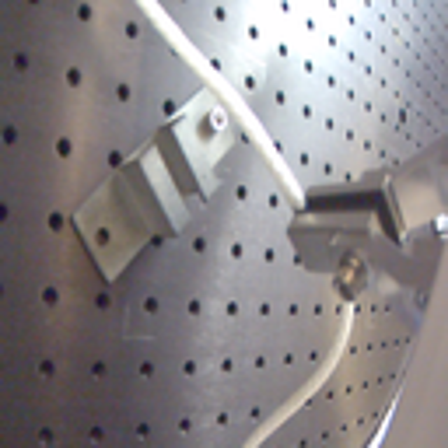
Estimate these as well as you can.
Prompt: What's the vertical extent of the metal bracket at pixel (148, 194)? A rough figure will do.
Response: Its top is 28 mm up.

